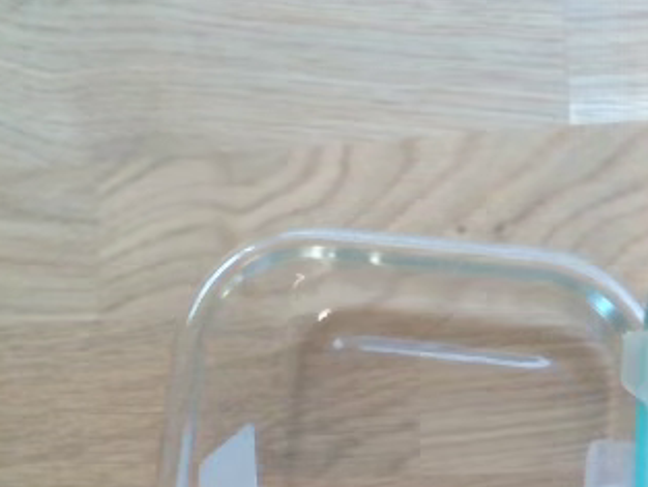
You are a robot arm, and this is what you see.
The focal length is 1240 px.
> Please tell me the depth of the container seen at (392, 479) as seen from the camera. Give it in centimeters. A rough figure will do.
About 37 cm.
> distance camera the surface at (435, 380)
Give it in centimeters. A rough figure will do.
About 37 cm.
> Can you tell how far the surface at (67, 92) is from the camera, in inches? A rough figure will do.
About 16 in.
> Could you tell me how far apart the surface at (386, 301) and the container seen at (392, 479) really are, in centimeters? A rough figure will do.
About 5 cm.
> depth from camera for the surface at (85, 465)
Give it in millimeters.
About 393 mm.
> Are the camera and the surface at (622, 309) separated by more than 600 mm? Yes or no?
No.
